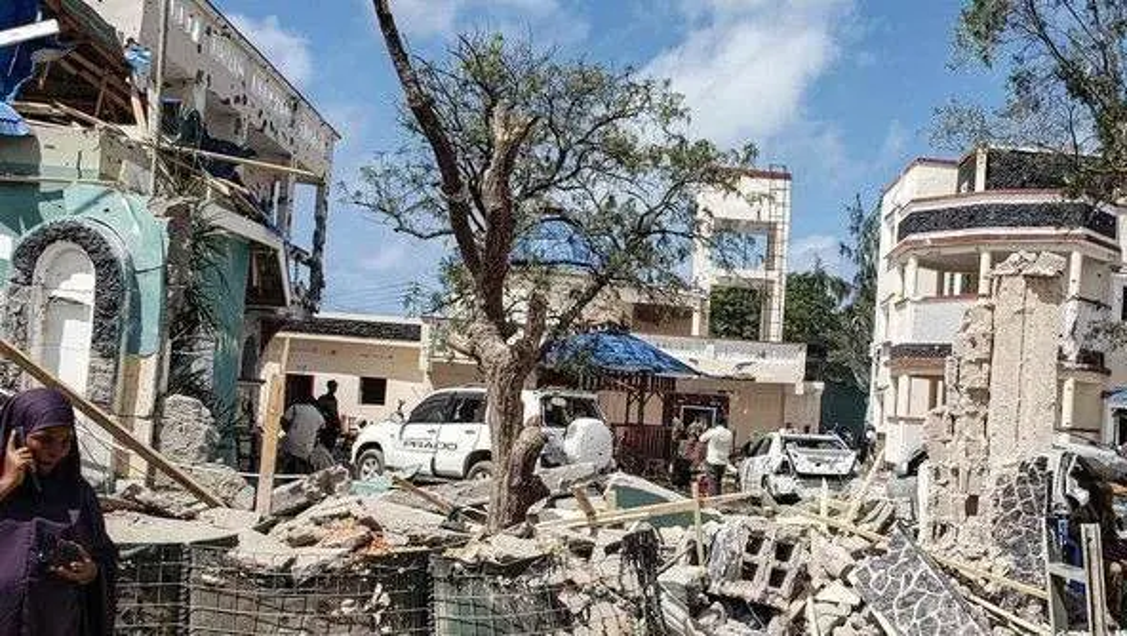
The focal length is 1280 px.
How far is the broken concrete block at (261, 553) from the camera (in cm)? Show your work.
Opposite edges: (235, 546), (291, 564)
Real span ~ 29.3 cm
Apparent span = sqrt((291 - 235)**2 + (564 - 546)**2) = 59 px
Depth = focal length * real span / apparent span = 1280 * 29.3 / 59 = 635.7 cm
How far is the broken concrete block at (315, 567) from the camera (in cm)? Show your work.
Opposite edges: (290, 574), (348, 550)
Real span ~ 30.8 cm
Apparent span = sqrt((348 - 290)**2 + (574 - 550)**2) = 63 px
Depth = focal length * real span / apparent span = 1280 * 30.8 / 63 = 625.8 cm
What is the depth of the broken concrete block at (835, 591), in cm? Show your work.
Opposite edges: (816, 593), (861, 601)
Real span ~ 35.9 cm
Apparent span = sqrt((861 - 816)**2 + (601 - 593)**2) = 46 px
Depth = focal length * real span / apparent span = 1280 * 35.9 / 46 = 999.0 cm
